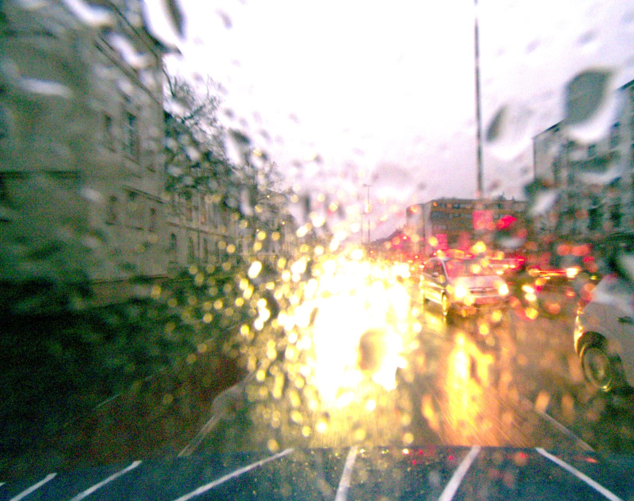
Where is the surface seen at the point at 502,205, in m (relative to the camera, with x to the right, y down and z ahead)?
(7.24, -1.72, 13.32)

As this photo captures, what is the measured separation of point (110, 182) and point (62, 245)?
9.39 feet

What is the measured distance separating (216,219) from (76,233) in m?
27.7

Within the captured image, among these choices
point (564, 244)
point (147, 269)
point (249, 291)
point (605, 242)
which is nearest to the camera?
point (147, 269)

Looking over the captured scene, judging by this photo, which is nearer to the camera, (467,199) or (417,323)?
(417,323)

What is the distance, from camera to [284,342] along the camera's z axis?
25.6ft

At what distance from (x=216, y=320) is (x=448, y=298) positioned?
7033mm

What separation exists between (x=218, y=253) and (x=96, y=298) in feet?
89.5

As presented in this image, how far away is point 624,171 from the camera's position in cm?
3340

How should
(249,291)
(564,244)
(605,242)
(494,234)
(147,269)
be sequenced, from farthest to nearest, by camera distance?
(564,244), (605,242), (249,291), (147,269), (494,234)

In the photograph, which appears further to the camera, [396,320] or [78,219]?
[78,219]

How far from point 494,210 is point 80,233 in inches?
597

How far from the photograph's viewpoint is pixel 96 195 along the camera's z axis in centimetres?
1418

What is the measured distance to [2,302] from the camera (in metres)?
13.6

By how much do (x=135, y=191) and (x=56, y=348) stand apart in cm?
1015

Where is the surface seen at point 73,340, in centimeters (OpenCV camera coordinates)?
(-528, 203, 862)

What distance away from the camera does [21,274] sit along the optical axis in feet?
44.9

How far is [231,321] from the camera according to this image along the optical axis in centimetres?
1128

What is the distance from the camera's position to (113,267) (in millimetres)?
14958

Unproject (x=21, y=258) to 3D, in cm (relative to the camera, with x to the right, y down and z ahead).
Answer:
(-999, 33, 1370)

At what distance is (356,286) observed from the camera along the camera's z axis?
1698 cm

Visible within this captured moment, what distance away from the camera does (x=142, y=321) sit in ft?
37.1

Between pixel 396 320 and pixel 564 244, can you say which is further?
pixel 564 244
